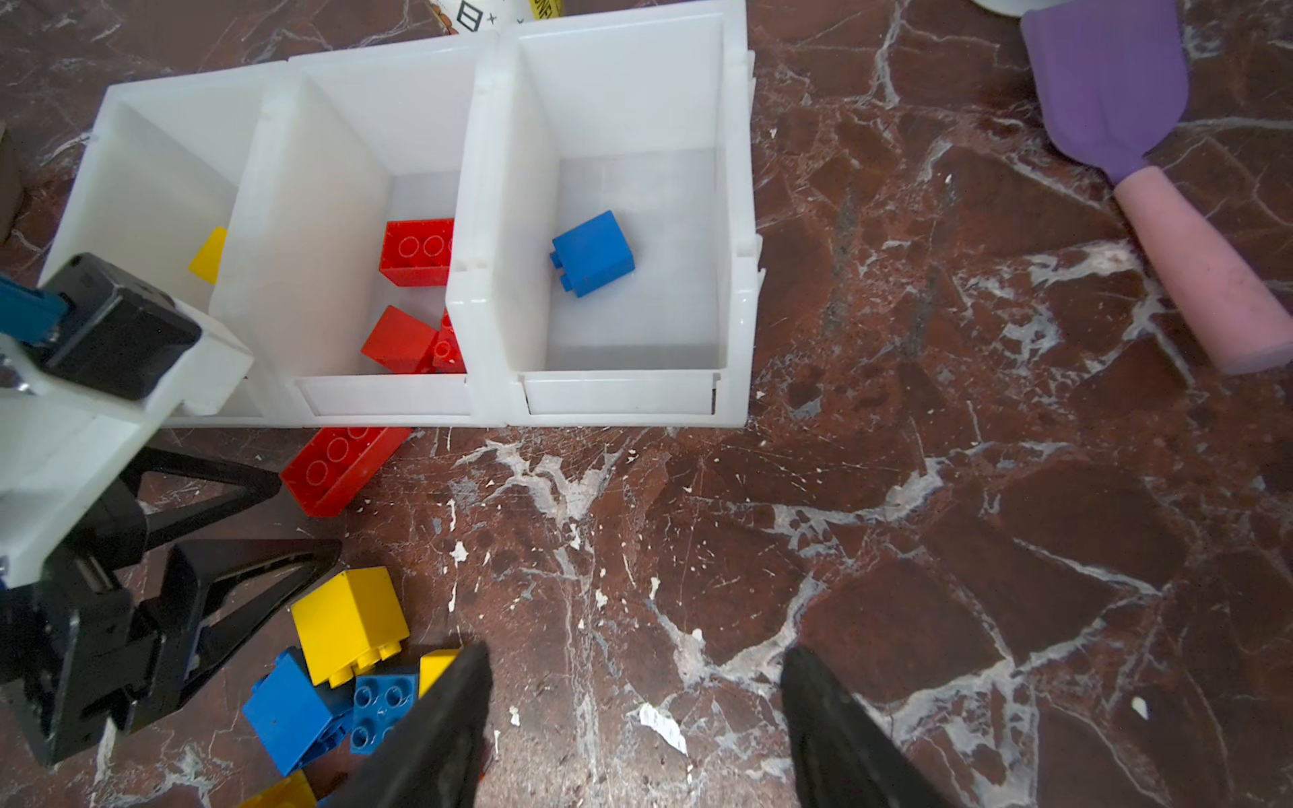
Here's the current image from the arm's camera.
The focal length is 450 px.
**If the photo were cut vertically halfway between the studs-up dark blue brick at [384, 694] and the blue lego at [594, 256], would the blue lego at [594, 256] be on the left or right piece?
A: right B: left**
A

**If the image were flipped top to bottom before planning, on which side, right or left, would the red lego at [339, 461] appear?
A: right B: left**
B

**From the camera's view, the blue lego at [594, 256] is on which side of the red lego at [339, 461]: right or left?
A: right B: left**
A

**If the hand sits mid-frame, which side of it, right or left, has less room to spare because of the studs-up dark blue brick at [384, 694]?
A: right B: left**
B

